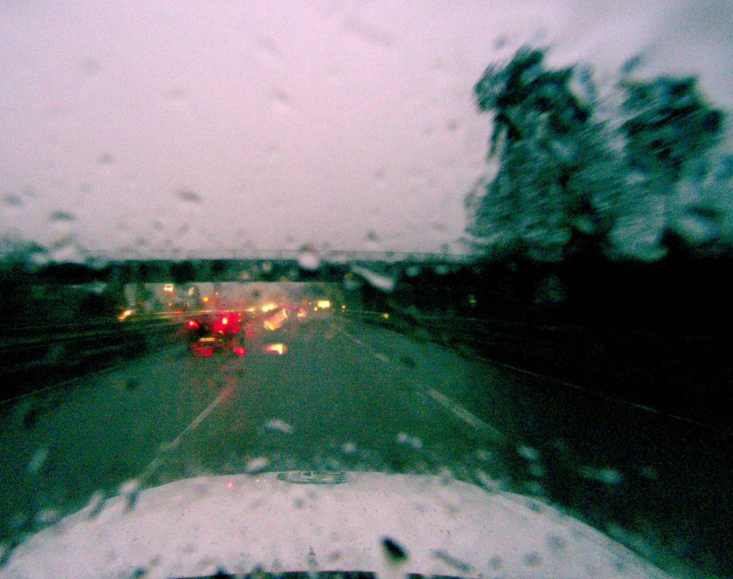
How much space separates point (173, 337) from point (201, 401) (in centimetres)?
705

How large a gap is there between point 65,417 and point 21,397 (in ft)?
8.01

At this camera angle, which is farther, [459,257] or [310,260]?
[459,257]

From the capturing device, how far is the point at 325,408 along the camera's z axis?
6.42 meters

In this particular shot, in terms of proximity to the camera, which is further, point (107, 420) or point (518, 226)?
point (518, 226)

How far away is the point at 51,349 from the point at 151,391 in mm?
4221

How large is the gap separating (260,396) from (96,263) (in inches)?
1679

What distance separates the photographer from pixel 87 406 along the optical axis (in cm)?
629

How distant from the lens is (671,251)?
38.6 m

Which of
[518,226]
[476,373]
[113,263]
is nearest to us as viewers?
[476,373]

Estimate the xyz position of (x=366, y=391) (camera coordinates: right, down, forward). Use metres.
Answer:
(-0.03, 1.79, 7.79)

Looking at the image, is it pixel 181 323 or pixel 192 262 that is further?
pixel 192 262

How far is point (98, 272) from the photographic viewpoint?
4224cm

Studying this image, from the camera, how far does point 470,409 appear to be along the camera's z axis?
658cm

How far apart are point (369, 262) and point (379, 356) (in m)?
36.1

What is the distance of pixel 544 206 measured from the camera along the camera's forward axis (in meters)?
24.3

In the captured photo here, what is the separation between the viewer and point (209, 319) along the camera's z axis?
1330cm

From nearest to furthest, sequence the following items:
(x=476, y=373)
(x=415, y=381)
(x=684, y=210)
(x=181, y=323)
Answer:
1. (x=415, y=381)
2. (x=476, y=373)
3. (x=181, y=323)
4. (x=684, y=210)

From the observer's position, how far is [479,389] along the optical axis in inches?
328

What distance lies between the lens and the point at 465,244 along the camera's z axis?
32.4 meters

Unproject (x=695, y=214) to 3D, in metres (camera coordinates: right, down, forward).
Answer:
(24.62, -5.57, 37.49)

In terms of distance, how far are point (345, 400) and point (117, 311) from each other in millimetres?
45290

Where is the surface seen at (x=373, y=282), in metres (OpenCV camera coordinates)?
(0.53, -0.77, 51.73)
